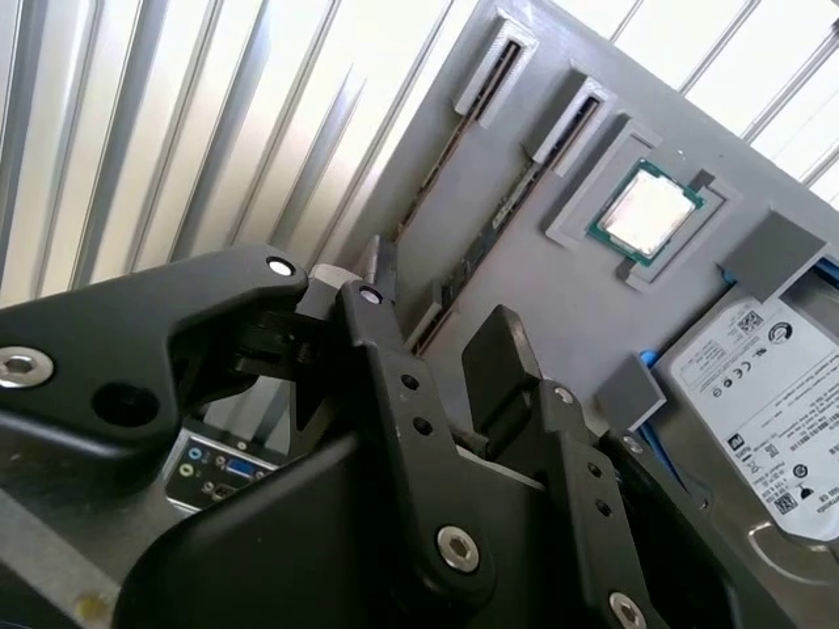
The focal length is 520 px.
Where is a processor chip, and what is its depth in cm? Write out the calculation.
Location: (648, 209)
Endpoints: (620, 251), (671, 180)
Apparent size = sqrt((671 - 620)^2 + (251 - 180)^2) = 87 px
True size ≈ 3.6 cm
Distance = focal length * true size / apparent size = 520 * 3.6 / 87 = 21.5 cm
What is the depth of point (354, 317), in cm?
10.4
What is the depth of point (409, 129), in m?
0.220
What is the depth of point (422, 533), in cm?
6.1
